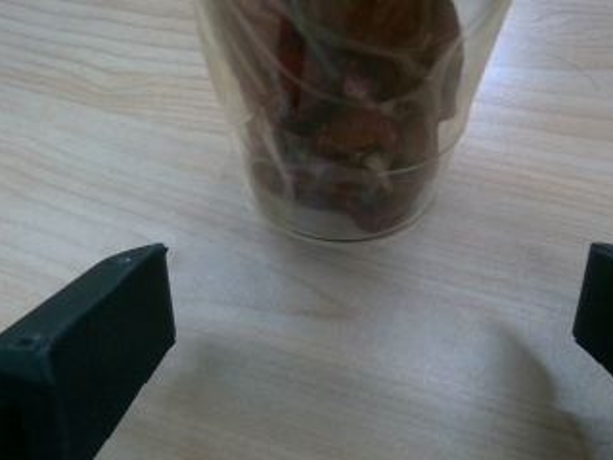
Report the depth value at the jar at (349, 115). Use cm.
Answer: 7.9 cm from the camera.
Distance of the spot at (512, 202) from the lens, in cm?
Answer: Somewhere near 12.4 cm.
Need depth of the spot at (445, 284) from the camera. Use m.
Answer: It's 0.112 m away.
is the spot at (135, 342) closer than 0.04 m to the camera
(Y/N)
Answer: N
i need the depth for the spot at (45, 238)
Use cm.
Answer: The spot at (45, 238) sits about 12.5 cm away.
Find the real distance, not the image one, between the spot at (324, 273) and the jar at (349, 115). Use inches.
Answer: Roughly 2.0 in in a straight line.
